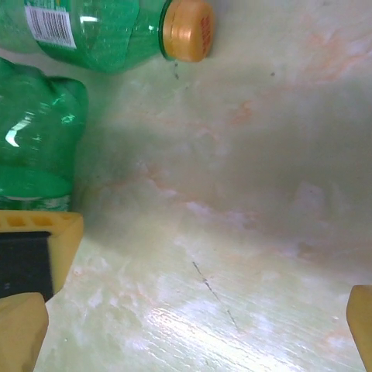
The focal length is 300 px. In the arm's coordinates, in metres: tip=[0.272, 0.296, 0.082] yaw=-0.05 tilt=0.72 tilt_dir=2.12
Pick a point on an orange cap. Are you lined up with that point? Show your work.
Orange cap: pixel (187, 29)
Going straight down, the gripper lands at: (255, 274)
Error right in the picture ~ -0.017 m
Error up in the picture ~ 0.119 m
Picture right, in the arm's axes = (cos(yaw), sin(yaw)) = (cos(-0.05), sin(-0.05)) = (0.999, -0.050)
Picture up, in the arm's axes = (-sin(yaw), cos(yaw)) = (0.050, 0.999)
Move = error right * picture right + error up * picture up = -0.017 * (0.999, -0.050) + 0.119 * (0.050, 0.999) = (-0.011, 0.120) m
Target = tip + move = (0.272, 0.296) + (-0.011, 0.120) = (0.261, 0.416) m
Length of the move = sqrt((-0.011)**2 + 0.120**2) = 0.121 m
Lined up (within 0.02 m)? 0.121 >= 0.02, so no
